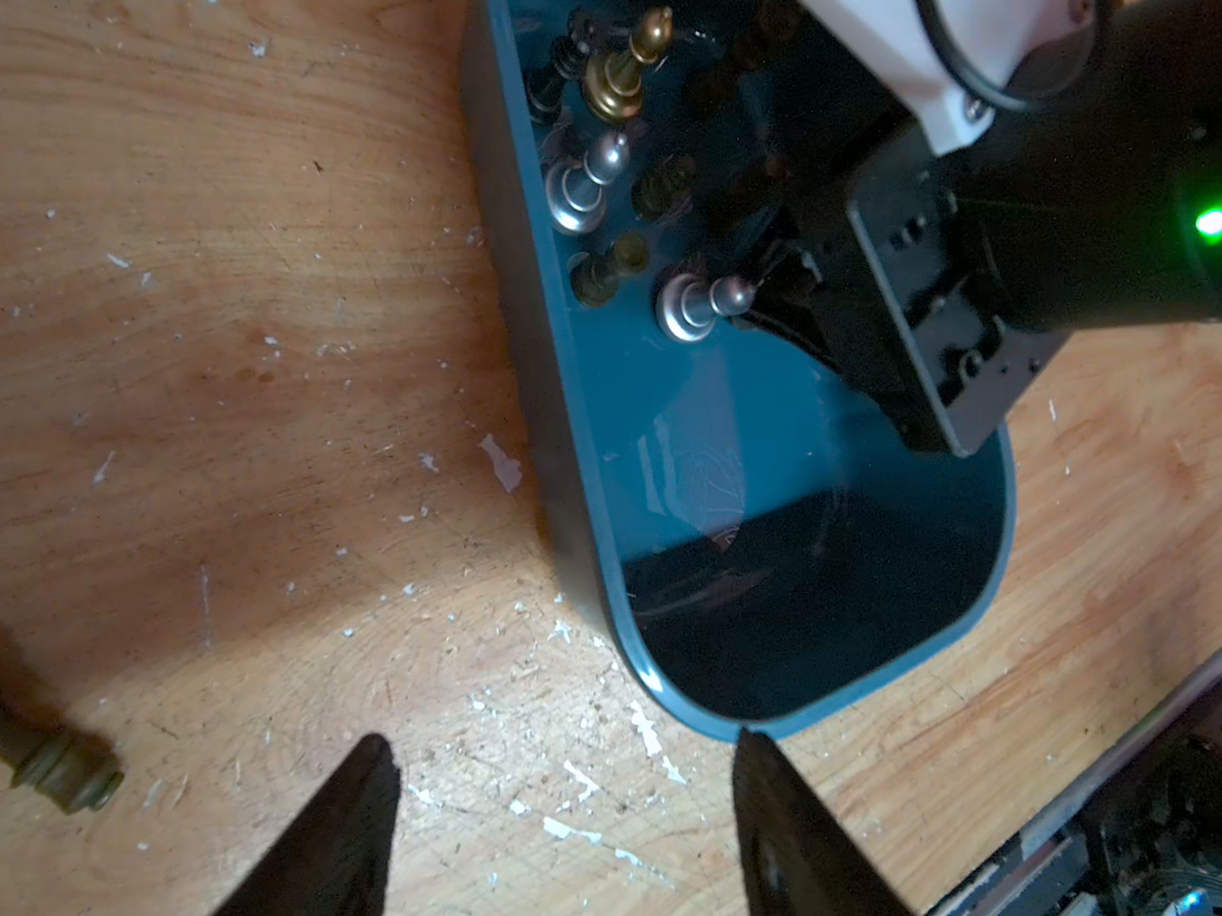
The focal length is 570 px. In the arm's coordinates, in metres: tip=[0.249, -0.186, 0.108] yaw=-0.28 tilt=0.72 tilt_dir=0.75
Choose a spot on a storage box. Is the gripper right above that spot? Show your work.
Storage box: pixel (702, 440)
Where the gripper would land: (436, 645)
Gap right in the image ≈ 0.103 m
Gap up in the image ≈ 0.066 m
Image right, in the arm's axes = (cos(yaw), sin(yaw)) = (cos(-0.28), sin(-0.28)) = (0.961, -0.276)
Image up, in the arm's axes = (-sin(yaw), cos(yaw)) = (0.276, 0.961)
Move = gap right × image right + gap up × image up = 0.103 × (0.961, -0.276) + 0.066 × (0.276, 0.961) = (0.117, 0.035) m
Goal = tip + move = (0.249, -0.186) + (0.117, 0.035) = (0.366, -0.151) m
Length of the move = √(0.117² + 0.035²) = 0.122 m
Lined up (within 0.02 m)? 0.122 ≥ 0.02, so no
